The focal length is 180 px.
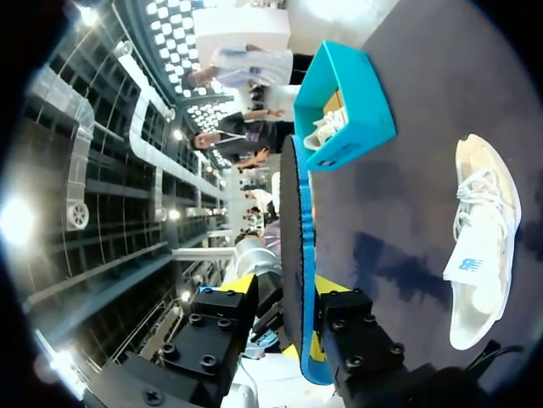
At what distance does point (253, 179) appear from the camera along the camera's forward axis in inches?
261.73

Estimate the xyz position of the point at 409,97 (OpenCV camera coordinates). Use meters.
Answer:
(0.271, -0.240, 0.255)

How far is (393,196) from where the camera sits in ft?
1.199

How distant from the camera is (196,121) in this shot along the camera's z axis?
245.06 inches

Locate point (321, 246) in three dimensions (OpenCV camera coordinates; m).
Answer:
(0.184, 0.176, 0.825)

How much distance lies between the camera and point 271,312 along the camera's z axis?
229 mm

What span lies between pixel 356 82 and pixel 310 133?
36.5 centimetres

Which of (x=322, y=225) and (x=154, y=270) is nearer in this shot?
(x=322, y=225)

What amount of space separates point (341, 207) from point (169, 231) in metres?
6.593

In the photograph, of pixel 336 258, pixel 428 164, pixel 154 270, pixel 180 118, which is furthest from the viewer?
pixel 180 118

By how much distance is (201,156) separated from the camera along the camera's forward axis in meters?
7.236

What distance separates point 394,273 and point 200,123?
7.982 m

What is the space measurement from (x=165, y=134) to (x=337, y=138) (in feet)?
22.343

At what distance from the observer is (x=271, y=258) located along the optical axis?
1.153 feet

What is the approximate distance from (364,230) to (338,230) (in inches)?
6.89

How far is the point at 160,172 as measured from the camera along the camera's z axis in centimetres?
494.8

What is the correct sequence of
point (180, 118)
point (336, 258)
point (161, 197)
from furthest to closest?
point (180, 118), point (161, 197), point (336, 258)

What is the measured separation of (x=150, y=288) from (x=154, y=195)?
9.871ft

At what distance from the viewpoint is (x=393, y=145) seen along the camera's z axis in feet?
1.127

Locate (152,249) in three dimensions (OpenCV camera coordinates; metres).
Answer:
(-4.202, 1.296, 4.505)

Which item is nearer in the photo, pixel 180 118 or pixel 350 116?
pixel 350 116

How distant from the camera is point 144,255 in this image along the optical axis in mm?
4123

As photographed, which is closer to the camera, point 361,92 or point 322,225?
point 361,92
